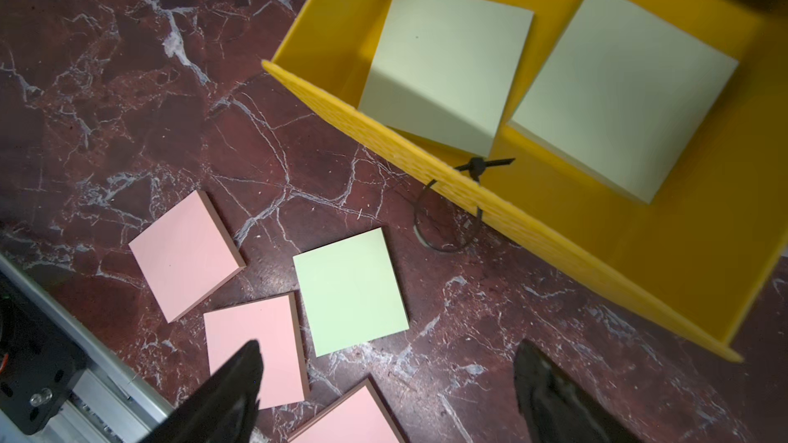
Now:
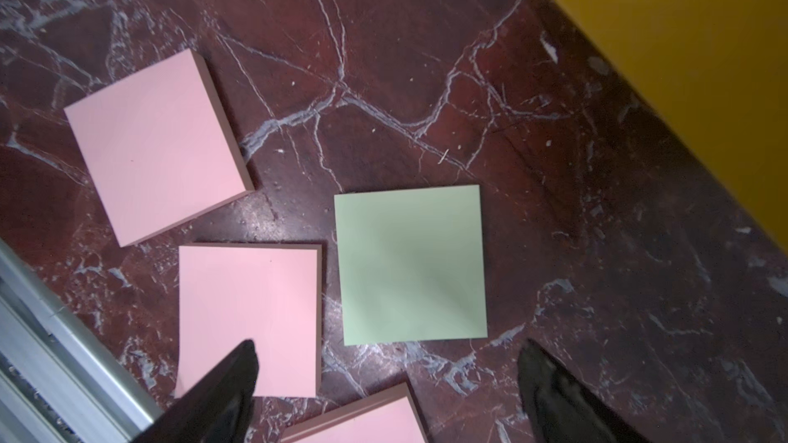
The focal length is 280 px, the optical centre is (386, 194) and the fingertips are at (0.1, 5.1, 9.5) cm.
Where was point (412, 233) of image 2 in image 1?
[347, 269]
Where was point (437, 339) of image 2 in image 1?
[378, 338]
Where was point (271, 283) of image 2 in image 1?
[263, 326]
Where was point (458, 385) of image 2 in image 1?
[404, 371]
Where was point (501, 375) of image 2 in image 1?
[433, 357]
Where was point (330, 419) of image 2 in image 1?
[318, 416]
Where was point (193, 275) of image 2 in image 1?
[214, 331]
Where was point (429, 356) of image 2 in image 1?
[380, 354]
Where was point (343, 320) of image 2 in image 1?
[313, 339]
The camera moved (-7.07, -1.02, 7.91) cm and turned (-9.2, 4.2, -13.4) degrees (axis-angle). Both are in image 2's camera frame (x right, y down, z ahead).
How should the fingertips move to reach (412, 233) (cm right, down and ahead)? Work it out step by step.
Match in image 1: (347, 269)
Lens distortion: small
Without the rotation = (347, 269) rotated by (9.2, -4.2, 13.4) degrees = (316, 210)
Shift in x = 316 - 412 = -96 px
Pixels from centre = 316 - 386 = -70 px
Depth = (focal length · move right - pixels from centre · move ahead) / shift = (280 · (-7.07) - (-70) · 7.91) / (-96) = (-1979.6 - (-553.7)) / (-96) = -1425.9 / (-96) = 14.9 cm
Right of the camera ≈ 1.4 cm
Down from the camera ≈ 1.9 cm
From the fingertips = (right, down, depth) - fingertips = (1.4, 1.9, 14.9) - (0.1, 5.1, 9.5) = (1.3, -3.2, 5.4) cm
Between the fingers? no
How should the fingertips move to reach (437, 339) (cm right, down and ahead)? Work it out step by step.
Match in image 1: (378, 338)
Lens distortion: small
Without the rotation = (378, 338) rotated by (9.2, -4.2, 13.4) degrees = (332, 279)
Shift in x = 332 - 437 = -105 px
Pixels from centre = 332 - 386 = -54 px
Depth = (focal length · move right - pixels from centre · move ahead) / shift = (280 · (-7.07) - (-54) · 7.91) / (-105) = (-1979.6 - (-427.14)) / (-105) = -1552.46 / (-105) = 14.8 cm
Right of the camera ≈ 2.7 cm
Down from the camera ≈ 7.2 cm
From the fingertips = (right, down, depth) - fingertips = (2.7, 7.2, 14.8) - (0.1, 5.1, 9.5) = (2.6, 2.1, 5.3) cm
Between the fingers? no
